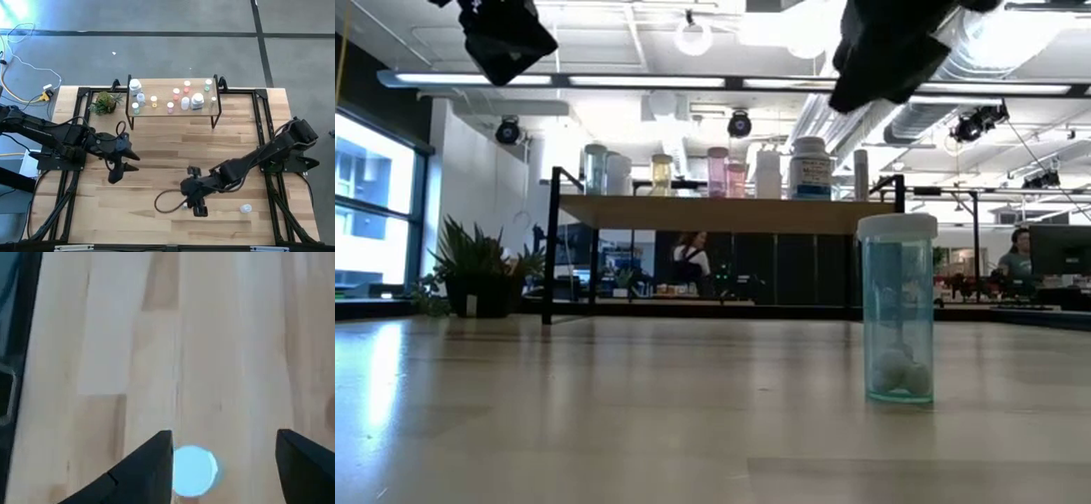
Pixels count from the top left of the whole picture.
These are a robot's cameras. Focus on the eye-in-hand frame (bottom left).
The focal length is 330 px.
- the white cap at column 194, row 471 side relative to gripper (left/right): Left.
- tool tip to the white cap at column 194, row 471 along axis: 0.053 meters.
